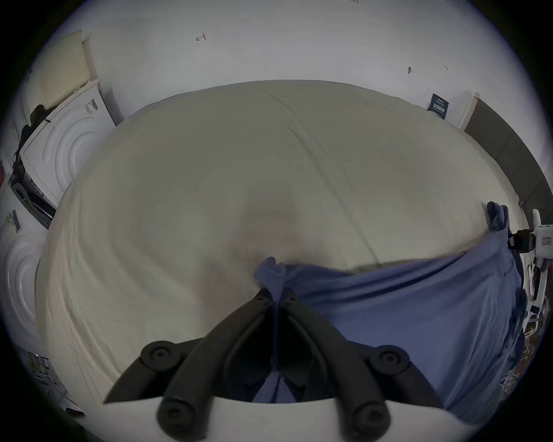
(1) Depth-wise, which is further back, pixel (321,305) or pixel (311,188)?
Solution: pixel (311,188)
(2) From the camera, how far is pixel (198,278)? No need to be exact.
Solution: 12 centimetres
(3) What depth would a depth sensor at the camera report for pixel (314,101)? No need to be exact.
Solution: 32 centimetres
(4) How much further from the lens than pixel (317,296) is pixel (244,121)? No need to be exact.
Solution: 12 centimetres
